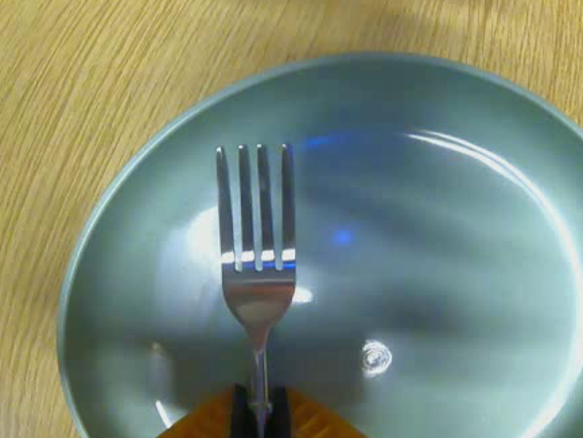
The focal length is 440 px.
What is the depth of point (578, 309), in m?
0.136
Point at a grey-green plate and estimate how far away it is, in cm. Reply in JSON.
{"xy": [465, 330], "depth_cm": 14.5}
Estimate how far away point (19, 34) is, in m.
0.174
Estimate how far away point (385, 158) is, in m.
0.147
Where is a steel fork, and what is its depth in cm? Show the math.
Position in the image: (256, 263)
Edges: (224, 294), (294, 291)
Apparent size = √((294 − 224)² + (294 − 291)²) = 70 px
Physical size ≈ 2.3 cm
Distance = focal length × physical size ÷ apparent size = 440 × 2.3 ÷ 70 = 14.5 cm
